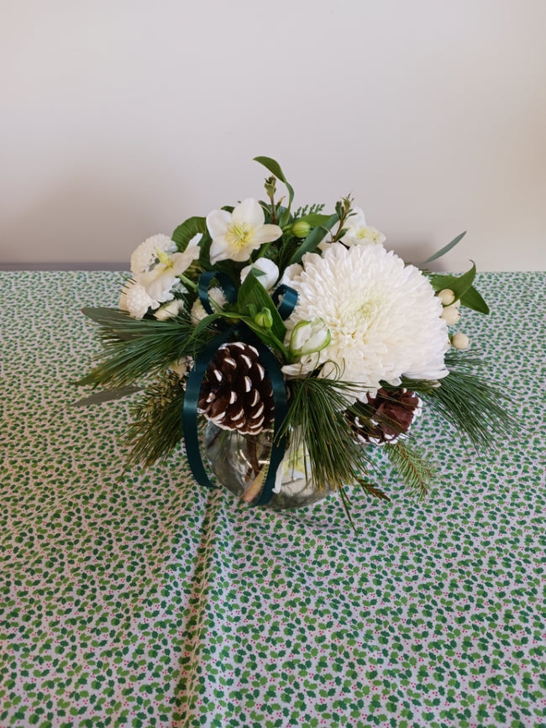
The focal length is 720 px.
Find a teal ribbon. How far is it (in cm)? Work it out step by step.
Pixel: (201, 374)
Endpoints: (229, 278), (253, 505)
Apparent span = √((253 − 229)² + (505 − 278)²) = 228 px
Physical span ≈ 16.1 cm
Depth = focal length × physical span / apparent span = 720 × 16.1 / 228 = 50.8 cm
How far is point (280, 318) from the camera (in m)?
0.50
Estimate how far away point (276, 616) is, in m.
0.56
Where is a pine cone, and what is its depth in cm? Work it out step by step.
Pixel: (237, 390)
Endpoints: (227, 343), (246, 434)
Apparent span = √((246 − 227)² + (434 − 343)²) = 93 px
Physical span ≈ 6.6 cm
Depth = focal length × physical span / apparent span = 720 × 6.6 / 93 = 51.1 cm
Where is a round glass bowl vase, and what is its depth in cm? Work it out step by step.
Pixel: (249, 465)
Endpoints: (204, 440), (317, 500)
Apparent span = √((317 − 204)² + (500 − 440)²) = 128 px
Physical span ≈ 10.7 cm
Depth = focal length × physical span / apparent span = 720 × 10.7 / 128 = 60.2 cm
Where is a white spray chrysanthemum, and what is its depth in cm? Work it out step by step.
Pixel: (372, 316)
Endpoints: (303, 258), (441, 377)
Apparent span = √((441 − 303)² + (377 − 258)²) = 182 px
Physical span ≈ 12.4 cm
Depth = focal length × physical span / apparent span = 720 × 12.4 / 182 = 49.1 cm
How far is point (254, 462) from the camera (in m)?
0.59
